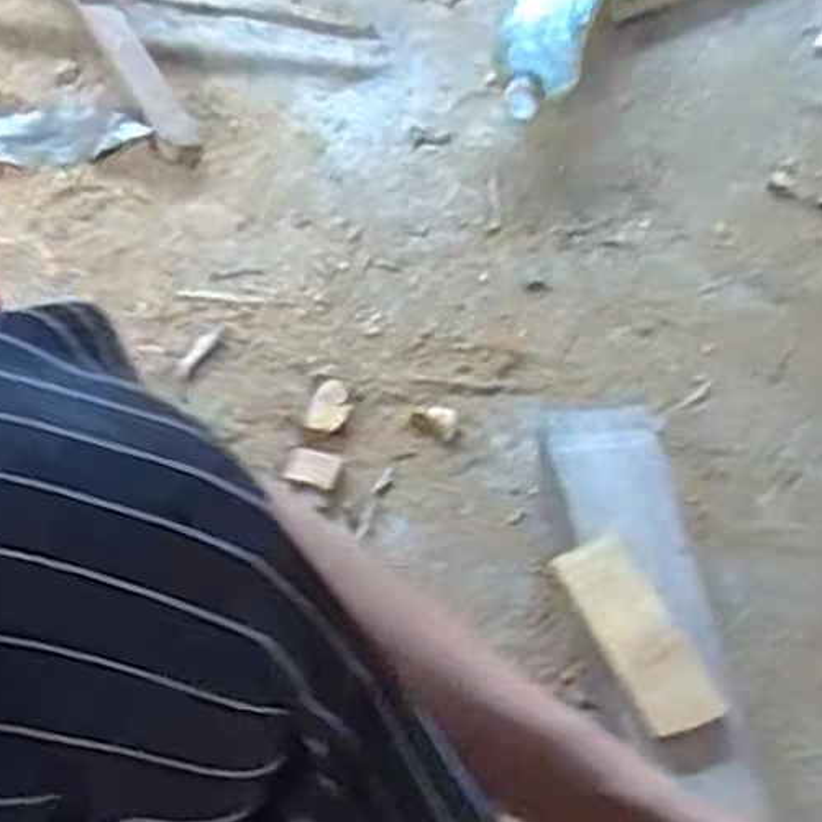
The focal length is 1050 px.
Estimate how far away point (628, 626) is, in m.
0.568
